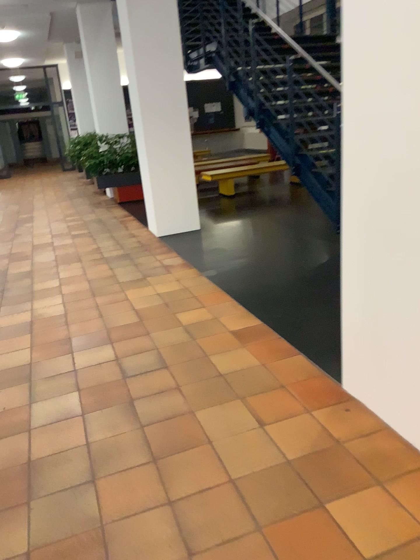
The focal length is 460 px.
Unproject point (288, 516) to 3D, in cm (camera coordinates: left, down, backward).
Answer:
(-28, 85, -162)

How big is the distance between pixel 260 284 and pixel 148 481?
7.40 ft

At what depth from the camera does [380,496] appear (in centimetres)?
168

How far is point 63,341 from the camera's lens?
10.4 ft

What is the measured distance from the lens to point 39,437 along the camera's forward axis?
7.22ft

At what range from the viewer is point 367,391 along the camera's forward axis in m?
2.10

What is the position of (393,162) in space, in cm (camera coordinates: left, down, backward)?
(-67, -40, -167)

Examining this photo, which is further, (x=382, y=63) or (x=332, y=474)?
(x=332, y=474)

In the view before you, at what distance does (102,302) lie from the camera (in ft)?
12.6

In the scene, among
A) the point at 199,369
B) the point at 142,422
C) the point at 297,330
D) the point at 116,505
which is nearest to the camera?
the point at 116,505

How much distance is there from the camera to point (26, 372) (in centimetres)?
282

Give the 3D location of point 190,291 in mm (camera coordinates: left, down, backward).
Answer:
(158, 144, -3900)

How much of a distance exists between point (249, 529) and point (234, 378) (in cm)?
99

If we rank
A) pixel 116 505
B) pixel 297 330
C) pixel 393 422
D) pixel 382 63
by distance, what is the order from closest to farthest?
pixel 382 63
pixel 116 505
pixel 393 422
pixel 297 330

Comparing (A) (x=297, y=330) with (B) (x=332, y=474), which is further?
(A) (x=297, y=330)

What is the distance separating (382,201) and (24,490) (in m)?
1.83

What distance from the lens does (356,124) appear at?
184cm

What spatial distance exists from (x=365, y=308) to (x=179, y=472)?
104cm

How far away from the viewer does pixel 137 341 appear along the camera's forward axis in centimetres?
308

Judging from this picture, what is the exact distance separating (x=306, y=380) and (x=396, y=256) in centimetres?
94

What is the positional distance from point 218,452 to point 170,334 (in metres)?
1.26

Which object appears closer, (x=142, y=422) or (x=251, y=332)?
(x=142, y=422)

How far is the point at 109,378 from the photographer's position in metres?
2.65
